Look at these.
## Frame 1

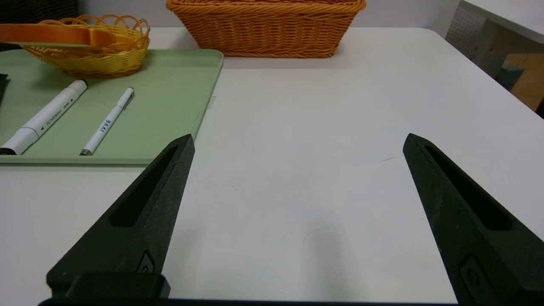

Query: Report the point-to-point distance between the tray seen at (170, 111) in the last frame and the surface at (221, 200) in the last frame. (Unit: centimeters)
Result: Approx. 15.5 cm
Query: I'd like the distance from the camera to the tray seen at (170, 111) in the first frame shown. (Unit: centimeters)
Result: Approx. 33.0 cm
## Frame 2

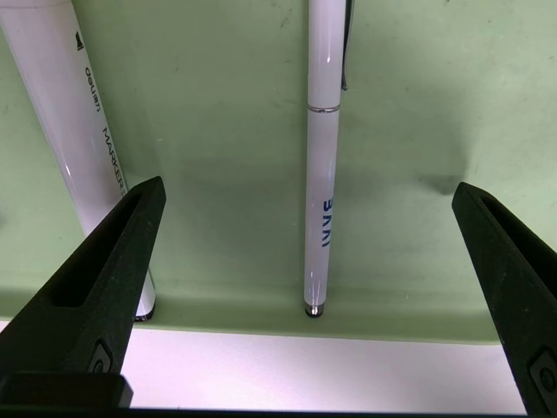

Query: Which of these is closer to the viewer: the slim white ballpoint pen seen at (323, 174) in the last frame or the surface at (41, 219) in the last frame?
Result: The slim white ballpoint pen seen at (323, 174) in the last frame
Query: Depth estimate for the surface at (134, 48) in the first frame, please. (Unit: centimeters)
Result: Approx. 38.3 cm
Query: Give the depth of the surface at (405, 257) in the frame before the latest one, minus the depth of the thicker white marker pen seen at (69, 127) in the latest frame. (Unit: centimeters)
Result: 9.1 cm
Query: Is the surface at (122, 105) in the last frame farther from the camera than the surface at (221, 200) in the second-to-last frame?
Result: No
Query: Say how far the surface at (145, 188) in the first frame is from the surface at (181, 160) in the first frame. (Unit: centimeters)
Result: Approx. 1.9 cm
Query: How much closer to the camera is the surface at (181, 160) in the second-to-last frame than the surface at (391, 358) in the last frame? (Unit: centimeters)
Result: 8.7 cm
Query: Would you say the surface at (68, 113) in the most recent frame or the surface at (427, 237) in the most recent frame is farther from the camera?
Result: The surface at (427, 237) in the most recent frame
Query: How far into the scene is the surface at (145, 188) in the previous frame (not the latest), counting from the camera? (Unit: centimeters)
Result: Approx. 8.7 cm
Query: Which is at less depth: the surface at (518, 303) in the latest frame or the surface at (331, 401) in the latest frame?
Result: The surface at (518, 303) in the latest frame
